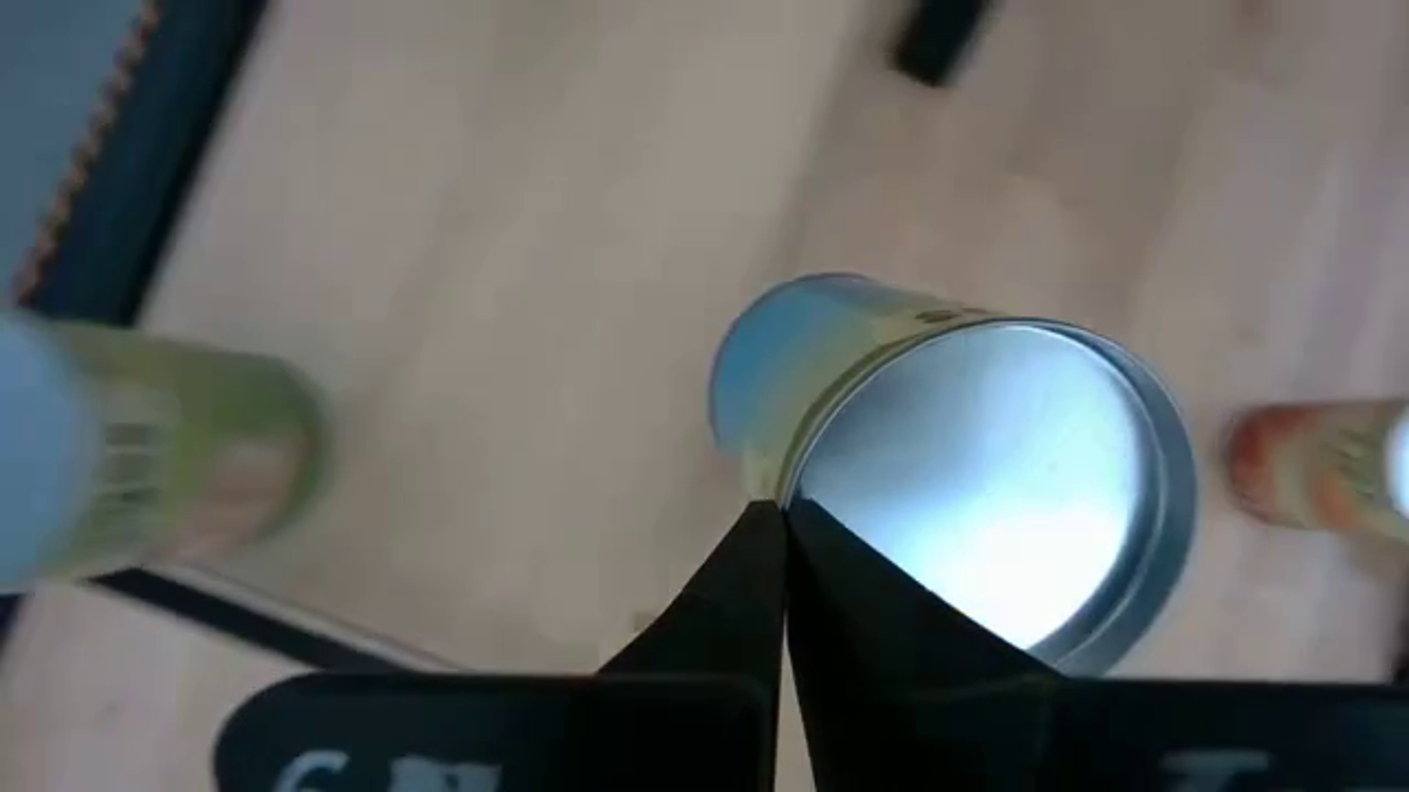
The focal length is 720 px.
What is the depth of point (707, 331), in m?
0.248
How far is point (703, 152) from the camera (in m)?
0.252
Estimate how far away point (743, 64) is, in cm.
25.4
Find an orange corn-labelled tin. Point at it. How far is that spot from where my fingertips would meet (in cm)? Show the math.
Where the fingertips would meet: at (776, 527), depth ≈ 11.0 cm
Orange corn-labelled tin: at (1317, 454), depth ≈ 32.4 cm
Ahead = object depth - fingertip depth = 32.4 - 11.0 = 21.4 cm
Right of the fingertips ≈ 26.9 cm
Down from the fingertips ≈ 0.5 cm
Straight-line distance = sqrt(ahead^2 + right^2 + down^2) = sqrt(21.4^2 + 26.9^2 + 0.5^2) = 34.4 cm
